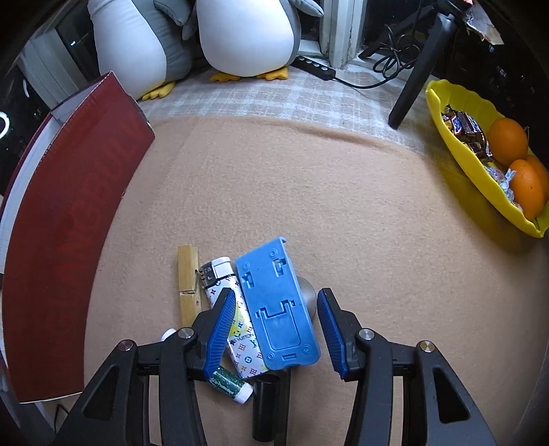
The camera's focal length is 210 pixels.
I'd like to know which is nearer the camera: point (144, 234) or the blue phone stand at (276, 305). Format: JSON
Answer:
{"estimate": "blue phone stand at (276, 305)"}
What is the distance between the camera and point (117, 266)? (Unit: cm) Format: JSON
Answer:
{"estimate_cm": 15}
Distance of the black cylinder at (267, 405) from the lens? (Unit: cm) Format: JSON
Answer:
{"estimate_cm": 10}
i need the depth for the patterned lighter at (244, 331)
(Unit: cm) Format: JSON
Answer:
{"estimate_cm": 12}
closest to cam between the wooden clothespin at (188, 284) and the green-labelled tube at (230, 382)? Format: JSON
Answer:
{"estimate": "green-labelled tube"}
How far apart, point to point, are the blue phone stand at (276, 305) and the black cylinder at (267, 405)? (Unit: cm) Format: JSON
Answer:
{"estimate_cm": 6}
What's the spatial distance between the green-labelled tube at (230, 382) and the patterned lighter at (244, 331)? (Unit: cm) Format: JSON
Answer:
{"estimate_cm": 4}
